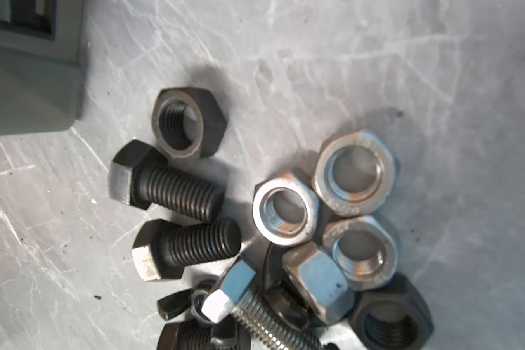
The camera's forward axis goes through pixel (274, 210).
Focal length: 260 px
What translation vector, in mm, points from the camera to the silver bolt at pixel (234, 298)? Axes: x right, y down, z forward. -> [-12, 31, 95]
